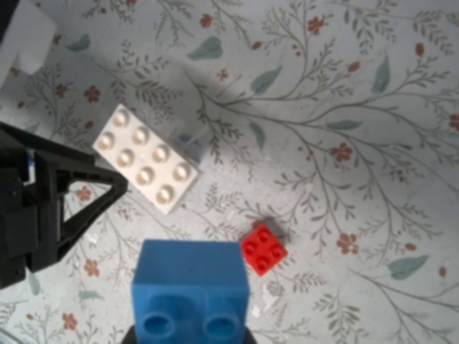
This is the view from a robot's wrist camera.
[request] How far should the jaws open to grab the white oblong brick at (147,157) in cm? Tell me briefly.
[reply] Close to 3.2 cm.
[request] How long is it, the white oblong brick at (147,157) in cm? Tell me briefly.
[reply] 6.4 cm end to end.
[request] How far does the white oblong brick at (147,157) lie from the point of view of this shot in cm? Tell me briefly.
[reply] 15.3 cm from the camera.
